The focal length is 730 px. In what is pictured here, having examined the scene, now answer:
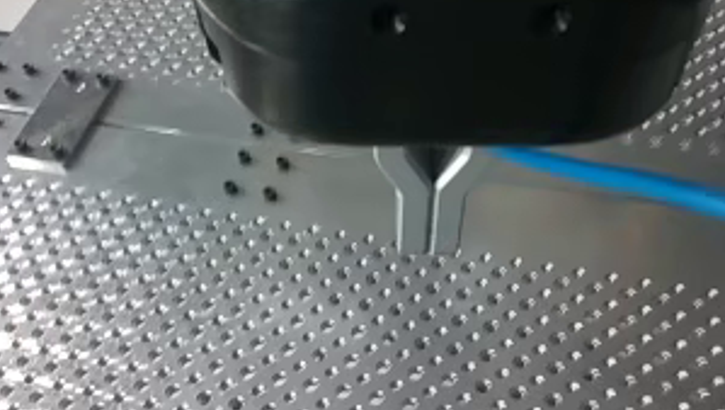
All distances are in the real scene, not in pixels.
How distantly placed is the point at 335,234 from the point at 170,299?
0.383 feet

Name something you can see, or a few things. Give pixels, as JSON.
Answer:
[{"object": "cable", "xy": [701, 205]}]

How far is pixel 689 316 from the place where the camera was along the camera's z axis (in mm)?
450

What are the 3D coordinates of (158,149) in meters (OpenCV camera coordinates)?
(-0.156, -0.043, 0.566)

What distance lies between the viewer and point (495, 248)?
0.491 meters

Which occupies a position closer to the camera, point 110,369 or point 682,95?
point 110,369

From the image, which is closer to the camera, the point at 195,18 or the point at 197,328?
the point at 197,328

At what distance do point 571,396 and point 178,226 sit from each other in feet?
0.928

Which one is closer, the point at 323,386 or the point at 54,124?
the point at 323,386

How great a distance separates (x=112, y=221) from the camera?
20.72 inches

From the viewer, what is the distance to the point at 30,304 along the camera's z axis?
48.9 cm

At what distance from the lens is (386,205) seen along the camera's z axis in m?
0.520

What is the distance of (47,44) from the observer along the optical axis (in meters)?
0.648

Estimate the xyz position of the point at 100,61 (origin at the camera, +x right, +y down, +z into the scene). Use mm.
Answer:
(-223, -122, 631)

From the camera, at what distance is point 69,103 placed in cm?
59.5

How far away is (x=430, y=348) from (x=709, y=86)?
1.033 ft

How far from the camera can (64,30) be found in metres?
0.658

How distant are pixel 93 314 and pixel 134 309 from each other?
0.086 ft
